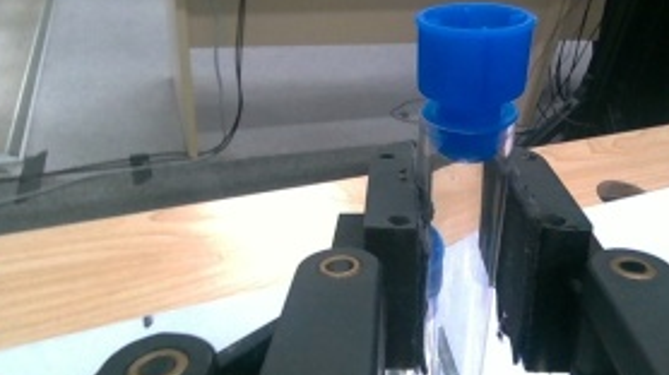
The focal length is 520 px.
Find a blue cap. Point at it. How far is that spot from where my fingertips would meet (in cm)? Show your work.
Where the fingertips would meet: pixel (445, 189), depth ≈ 11.2 cm
Blue cap: pixel (465, 97), depth ≈ 7.8 cm
Forward = object depth − fingertip depth = 7.8 − 11.2 = -3.4 cm
Right of the fingertips ≈ 0.0 cm
Down from the fingertips ≈ -1.4 cm
Total distance = √(forward² + right² + down²) = √((-3.4)² + 0.0² + (-1.4)²) = 3.7 cm
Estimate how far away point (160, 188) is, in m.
1.388
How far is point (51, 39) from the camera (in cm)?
206.2
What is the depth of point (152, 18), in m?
2.399
